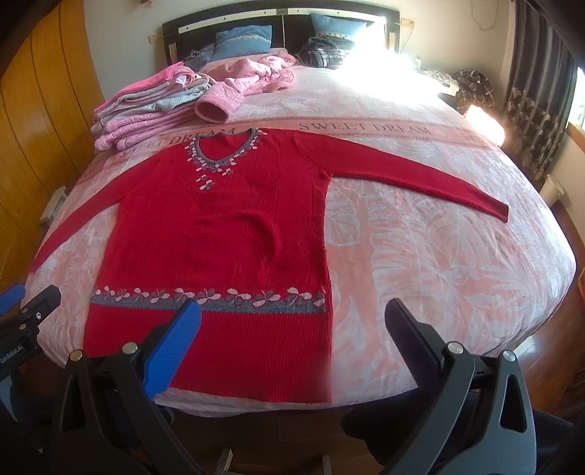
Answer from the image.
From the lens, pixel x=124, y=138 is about 53.8 centimeters away.
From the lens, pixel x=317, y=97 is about 70.2 centimeters away.
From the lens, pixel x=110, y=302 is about 26.0 centimeters away.
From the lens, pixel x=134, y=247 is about 32.1 centimeters away.
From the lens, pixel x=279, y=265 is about 30.7 centimeters away.
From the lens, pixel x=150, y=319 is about 25.0 centimeters away.
